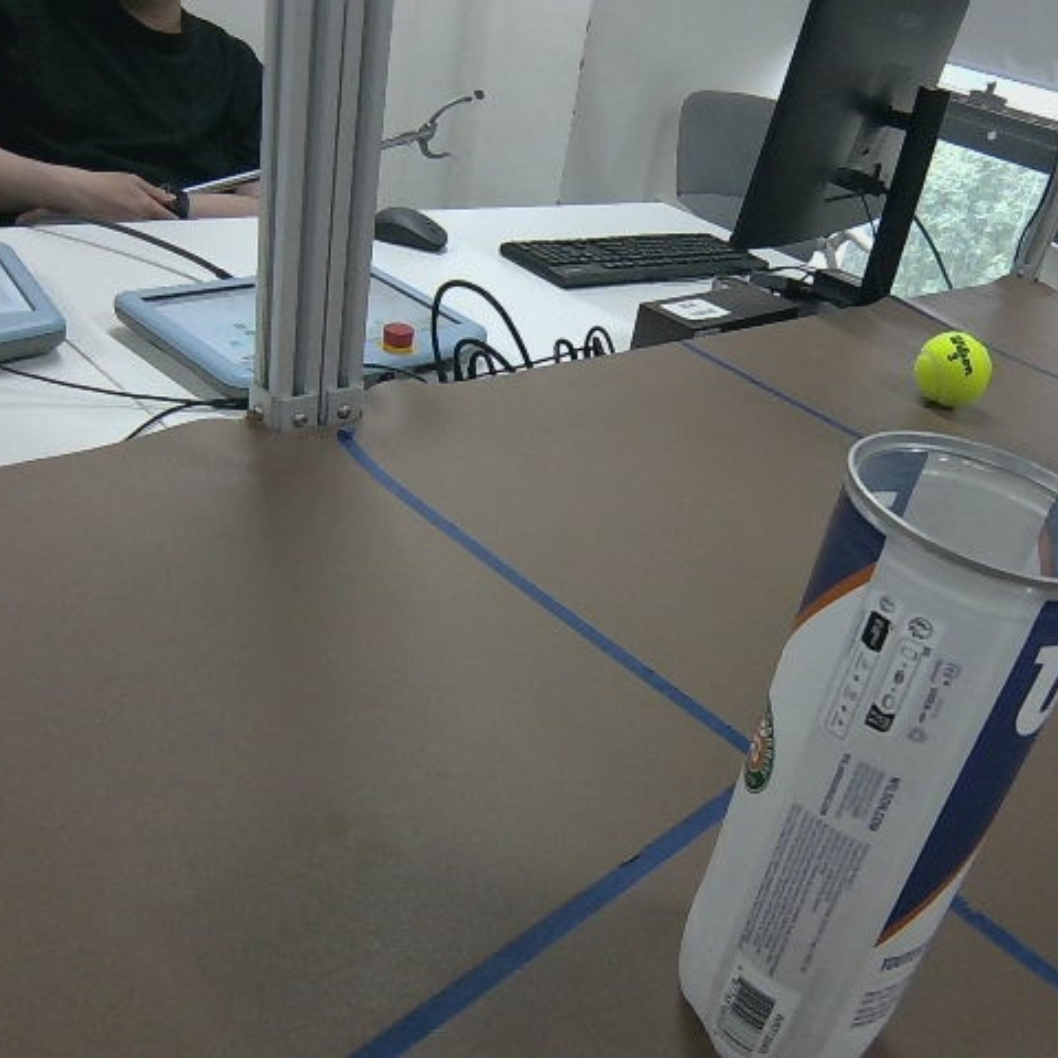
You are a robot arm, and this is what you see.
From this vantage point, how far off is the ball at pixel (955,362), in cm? 93.0
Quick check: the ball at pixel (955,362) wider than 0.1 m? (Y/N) N
